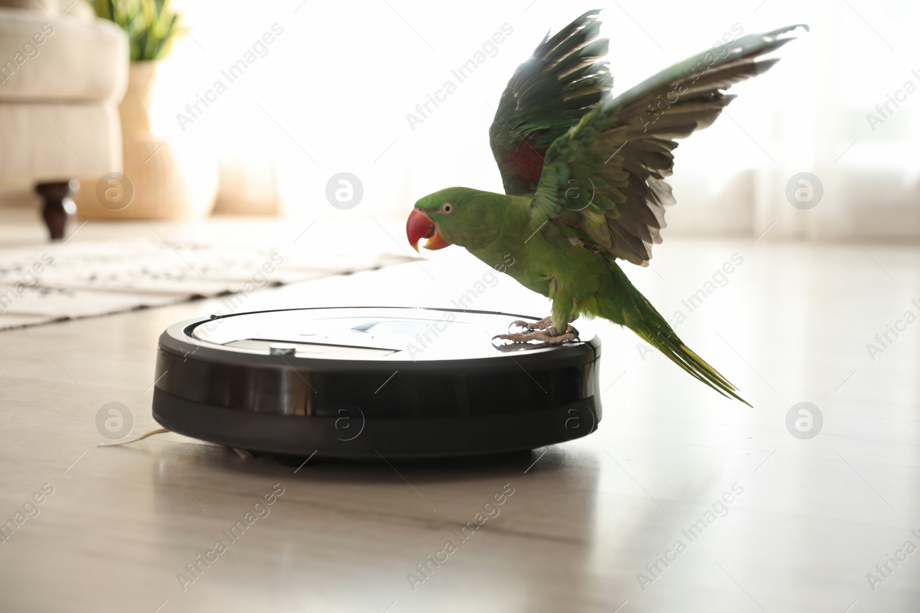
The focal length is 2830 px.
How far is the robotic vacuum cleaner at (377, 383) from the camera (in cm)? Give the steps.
Edges: (155, 385), (600, 385)
Real span ≈ 32.4 cm
Span in pixels = 600 - 155 = 445 px
Distance = focal length × real span / span in pixels = 2830 × 32.4 / 445 = 206.0 cm
